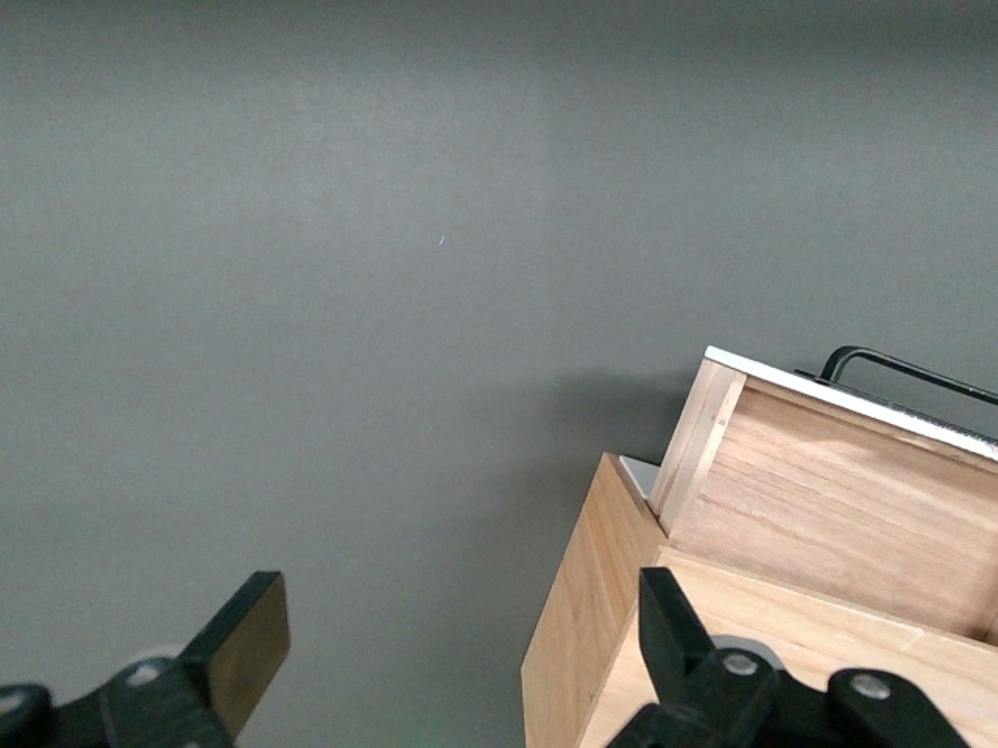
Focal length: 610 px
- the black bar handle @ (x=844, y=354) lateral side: Right.
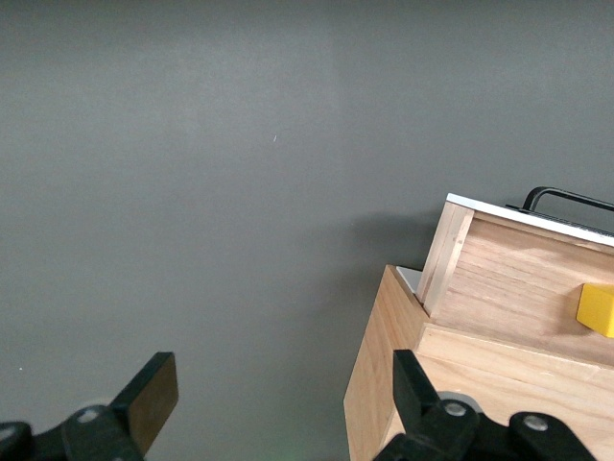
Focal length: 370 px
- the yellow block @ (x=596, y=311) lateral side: Right.
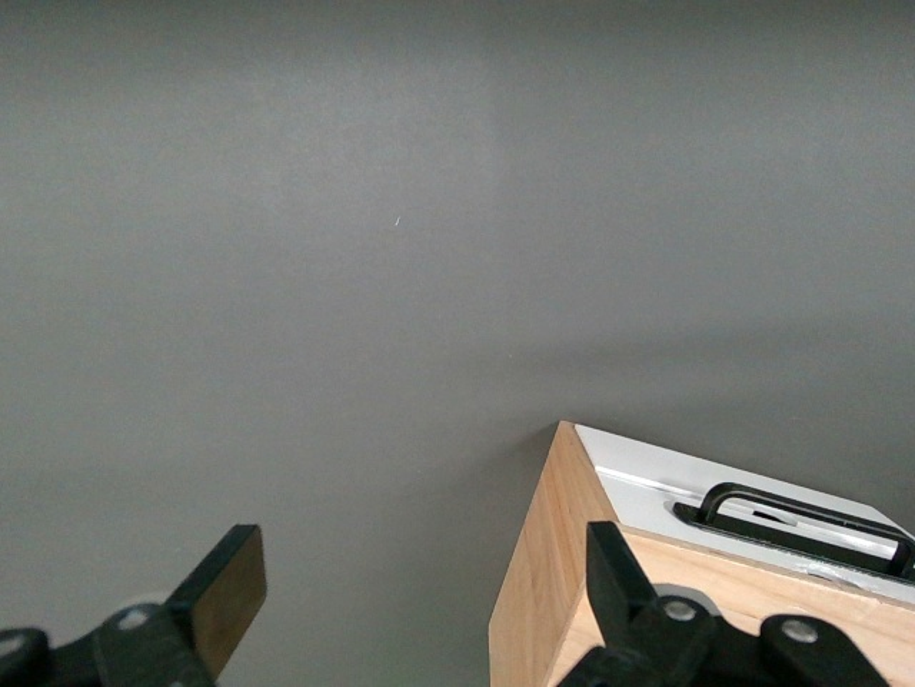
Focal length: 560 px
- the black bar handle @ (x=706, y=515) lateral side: Right.
